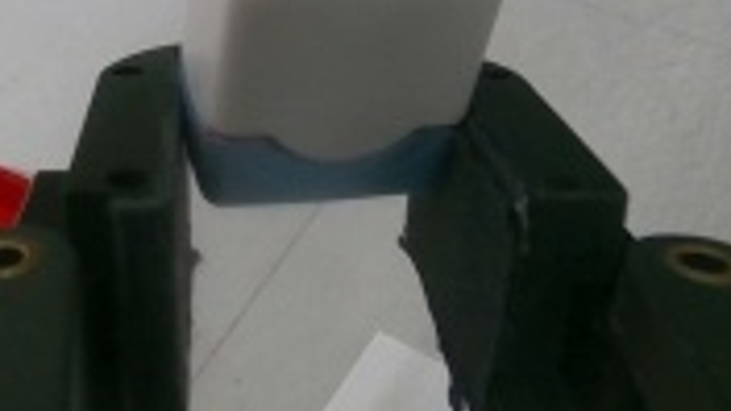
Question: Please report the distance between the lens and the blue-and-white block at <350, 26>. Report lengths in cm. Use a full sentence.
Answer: Measured from the camera, the blue-and-white block at <350, 26> is 9.0 cm away.

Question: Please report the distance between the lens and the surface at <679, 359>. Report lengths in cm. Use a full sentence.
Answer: Measured from the camera, the surface at <679, 359> is 7.1 cm away.

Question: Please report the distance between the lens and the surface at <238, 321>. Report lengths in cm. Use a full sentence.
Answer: Measured from the camera, the surface at <238, 321> is 17.3 cm away.

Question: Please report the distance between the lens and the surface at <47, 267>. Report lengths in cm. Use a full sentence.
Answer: Measured from the camera, the surface at <47, 267> is 7.2 cm away.

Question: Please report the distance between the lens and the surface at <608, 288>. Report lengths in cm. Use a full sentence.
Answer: Measured from the camera, the surface at <608, 288> is 8.7 cm away.

